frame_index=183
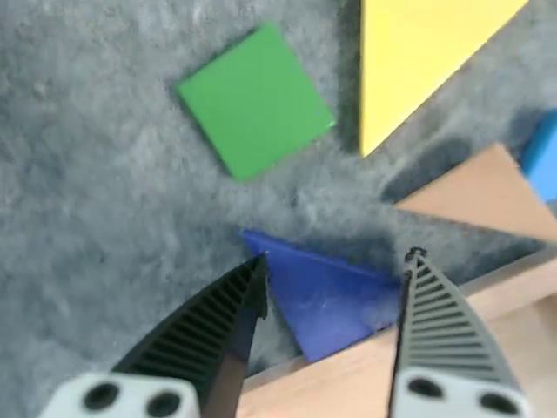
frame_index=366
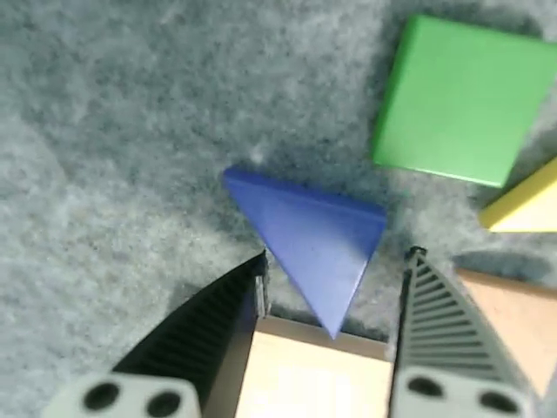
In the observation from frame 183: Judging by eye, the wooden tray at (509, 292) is 0.120 m from the camera.
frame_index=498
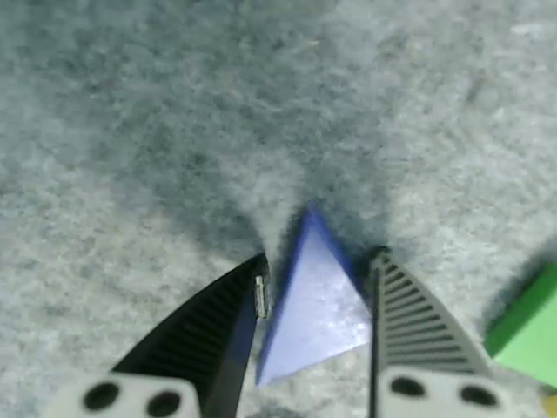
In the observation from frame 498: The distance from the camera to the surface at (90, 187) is 0.112 m.
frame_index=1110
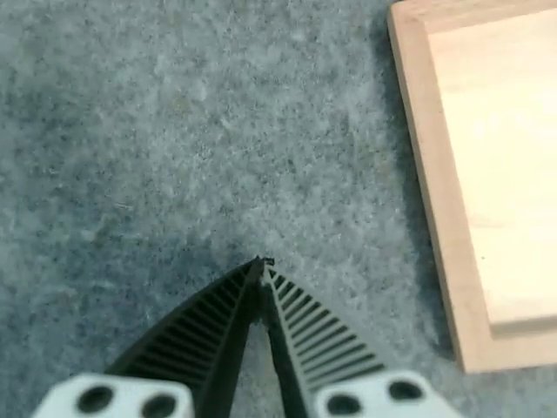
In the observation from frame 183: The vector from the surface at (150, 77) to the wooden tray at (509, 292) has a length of 0.132 m.
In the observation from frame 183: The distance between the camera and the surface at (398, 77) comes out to 0.115 m.
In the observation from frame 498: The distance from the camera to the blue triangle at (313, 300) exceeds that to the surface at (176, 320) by 0.025 m.
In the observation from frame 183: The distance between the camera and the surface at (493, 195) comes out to 0.110 m.
